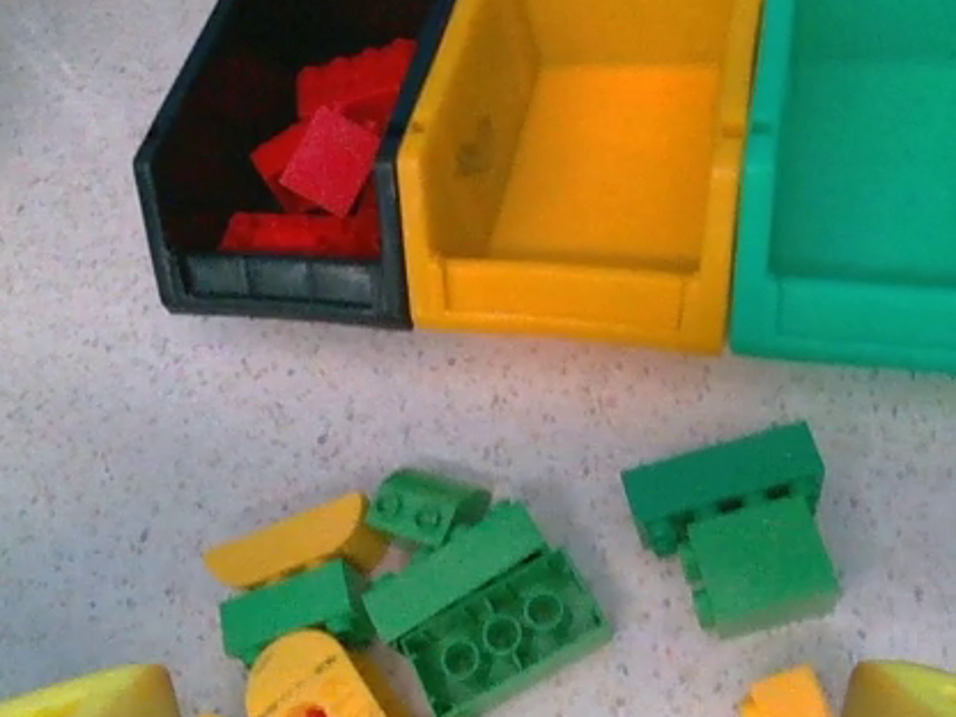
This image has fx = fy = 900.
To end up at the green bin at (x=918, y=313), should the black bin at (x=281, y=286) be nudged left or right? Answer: Right
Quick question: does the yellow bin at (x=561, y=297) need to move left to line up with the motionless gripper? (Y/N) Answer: Y
